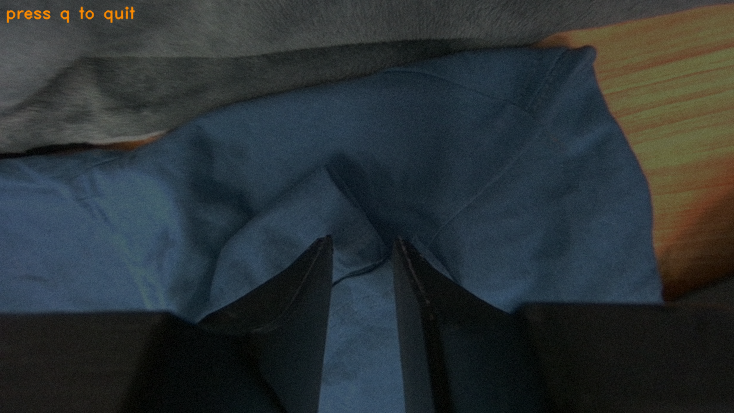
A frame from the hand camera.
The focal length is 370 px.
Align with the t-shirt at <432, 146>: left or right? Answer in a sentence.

The answer is right.

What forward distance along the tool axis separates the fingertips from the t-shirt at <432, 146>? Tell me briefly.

About 2.7 cm, forward only.

